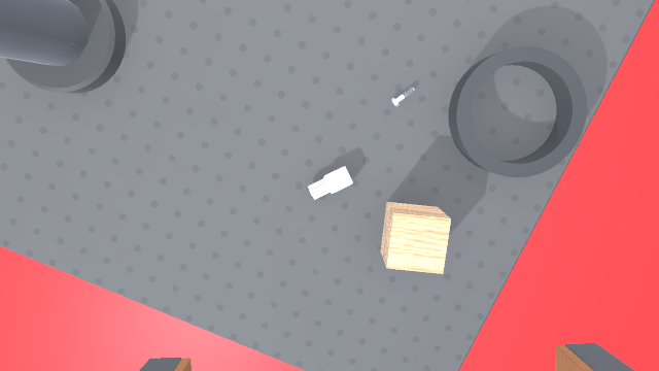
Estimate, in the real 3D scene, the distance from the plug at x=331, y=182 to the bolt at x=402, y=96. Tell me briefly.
About 8.9 centimetres, straight-line.
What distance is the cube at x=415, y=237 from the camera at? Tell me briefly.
The camera is 32.3 centimetres from the cube at x=415, y=237.
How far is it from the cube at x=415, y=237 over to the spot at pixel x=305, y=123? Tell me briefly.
12.6 centimetres
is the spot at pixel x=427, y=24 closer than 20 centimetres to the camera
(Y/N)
N
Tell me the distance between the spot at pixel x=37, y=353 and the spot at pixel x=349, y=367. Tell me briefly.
It's about 122.3 centimetres.
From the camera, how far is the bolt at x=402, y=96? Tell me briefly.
It's about 34.4 centimetres away.
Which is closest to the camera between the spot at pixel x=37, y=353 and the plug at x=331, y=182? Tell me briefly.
The plug at x=331, y=182, I think.
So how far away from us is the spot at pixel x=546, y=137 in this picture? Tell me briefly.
Somewhere near 35.2 centimetres.
